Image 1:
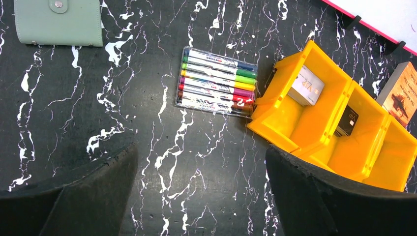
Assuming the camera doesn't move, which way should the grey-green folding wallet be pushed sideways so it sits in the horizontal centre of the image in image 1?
Right
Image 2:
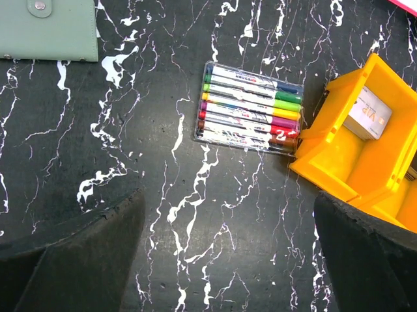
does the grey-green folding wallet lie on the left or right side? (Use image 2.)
Left
